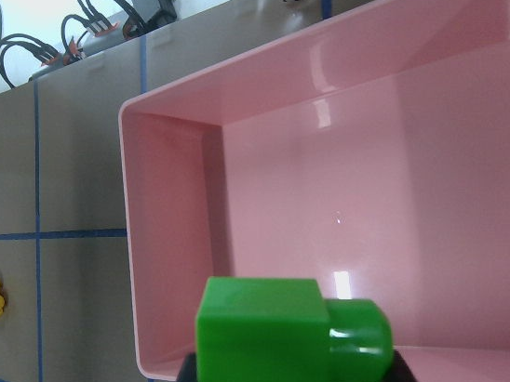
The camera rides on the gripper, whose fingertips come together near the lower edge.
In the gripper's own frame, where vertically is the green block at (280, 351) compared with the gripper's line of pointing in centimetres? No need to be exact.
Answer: 2 cm up.
